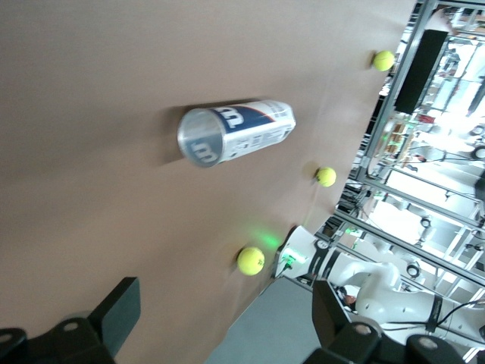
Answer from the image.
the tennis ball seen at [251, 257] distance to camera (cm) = 72.0
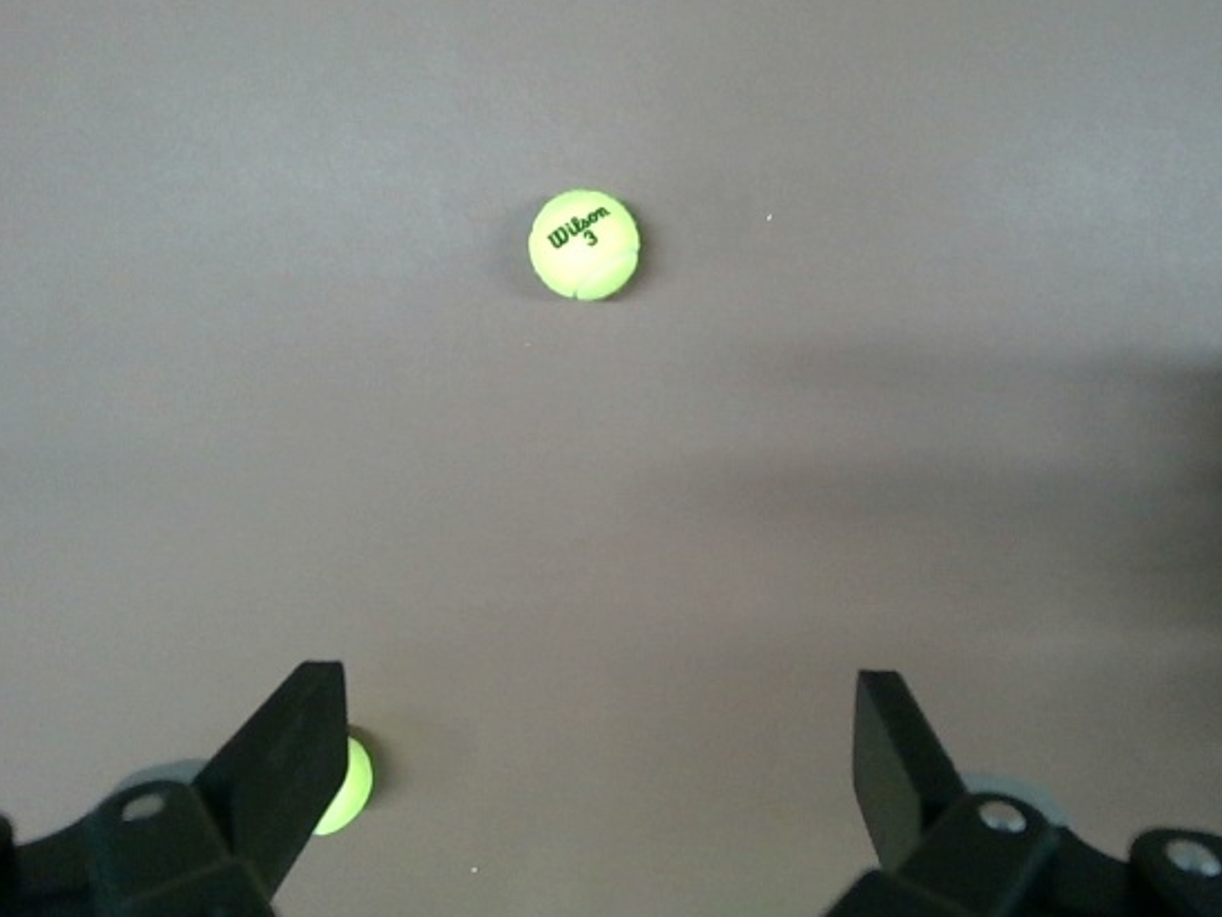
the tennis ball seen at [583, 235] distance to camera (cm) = 52.1
